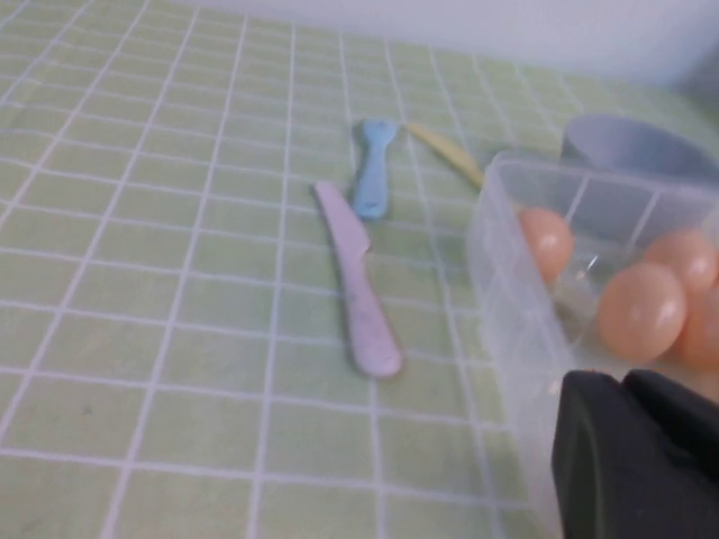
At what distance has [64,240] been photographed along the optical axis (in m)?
0.358

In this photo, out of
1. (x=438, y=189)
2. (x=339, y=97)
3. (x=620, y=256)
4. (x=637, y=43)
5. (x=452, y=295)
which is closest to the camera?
(x=452, y=295)

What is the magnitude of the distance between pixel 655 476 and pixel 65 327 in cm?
28.3

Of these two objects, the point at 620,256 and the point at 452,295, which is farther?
the point at 620,256

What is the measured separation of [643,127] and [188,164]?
346 millimetres

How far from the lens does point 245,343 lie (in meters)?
0.322

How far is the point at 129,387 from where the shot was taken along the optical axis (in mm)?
287

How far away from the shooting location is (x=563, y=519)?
0.367ft

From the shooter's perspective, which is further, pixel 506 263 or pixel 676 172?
pixel 676 172

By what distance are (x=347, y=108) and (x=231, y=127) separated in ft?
0.370

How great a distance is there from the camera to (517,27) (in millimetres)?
731

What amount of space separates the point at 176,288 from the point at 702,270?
0.287m

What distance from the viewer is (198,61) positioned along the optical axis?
0.589m

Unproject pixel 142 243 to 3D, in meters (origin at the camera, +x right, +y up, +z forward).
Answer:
(-0.118, 0.018, 0.369)

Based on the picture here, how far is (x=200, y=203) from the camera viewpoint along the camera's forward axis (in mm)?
411

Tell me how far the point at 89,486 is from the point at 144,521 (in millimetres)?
25

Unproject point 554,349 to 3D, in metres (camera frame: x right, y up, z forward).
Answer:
(0.075, -0.029, 0.268)

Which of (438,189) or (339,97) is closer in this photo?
(438,189)

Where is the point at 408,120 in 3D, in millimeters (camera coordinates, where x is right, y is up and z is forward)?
(39, 131, 574)

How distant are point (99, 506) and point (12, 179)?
23.0cm

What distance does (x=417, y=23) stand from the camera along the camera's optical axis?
2.370 ft

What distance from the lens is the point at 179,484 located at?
25.5 cm

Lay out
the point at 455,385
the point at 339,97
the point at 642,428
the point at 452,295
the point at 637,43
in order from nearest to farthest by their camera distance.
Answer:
the point at 642,428, the point at 455,385, the point at 452,295, the point at 339,97, the point at 637,43
